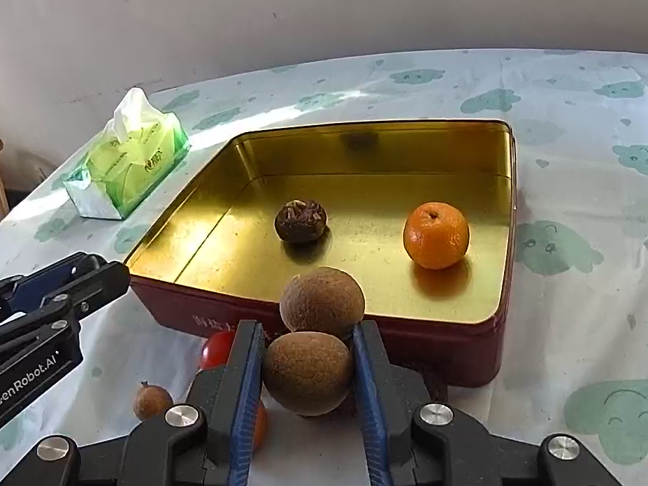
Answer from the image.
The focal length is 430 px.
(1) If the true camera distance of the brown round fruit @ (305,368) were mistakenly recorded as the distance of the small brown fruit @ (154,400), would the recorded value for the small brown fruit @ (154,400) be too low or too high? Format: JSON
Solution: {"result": "too low"}
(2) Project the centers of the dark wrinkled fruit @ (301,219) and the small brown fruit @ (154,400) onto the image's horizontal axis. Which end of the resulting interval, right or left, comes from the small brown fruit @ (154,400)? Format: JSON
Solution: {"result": "left"}
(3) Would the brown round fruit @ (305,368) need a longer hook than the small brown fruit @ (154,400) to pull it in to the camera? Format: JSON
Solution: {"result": "no"}
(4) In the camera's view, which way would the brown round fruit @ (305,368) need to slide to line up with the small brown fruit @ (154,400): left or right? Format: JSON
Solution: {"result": "left"}
